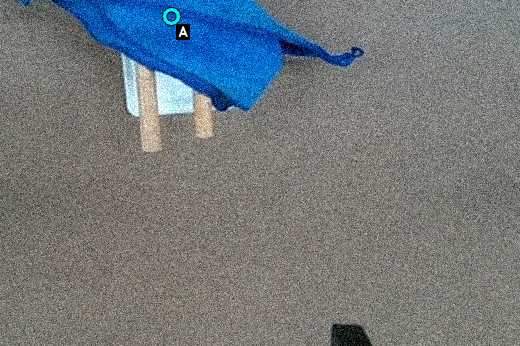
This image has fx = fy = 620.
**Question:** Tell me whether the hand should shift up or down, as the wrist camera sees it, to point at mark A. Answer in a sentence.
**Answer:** Camera frame says up.

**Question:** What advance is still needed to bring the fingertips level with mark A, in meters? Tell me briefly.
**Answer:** Still 0.275 m.

